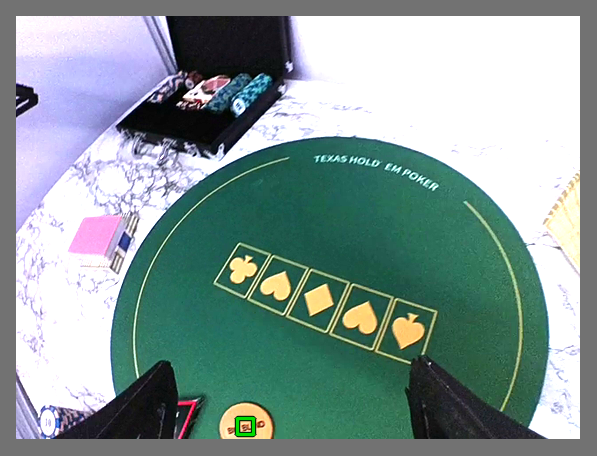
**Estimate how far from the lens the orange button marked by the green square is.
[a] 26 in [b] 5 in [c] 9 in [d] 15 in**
c

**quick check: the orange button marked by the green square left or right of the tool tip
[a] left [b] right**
a

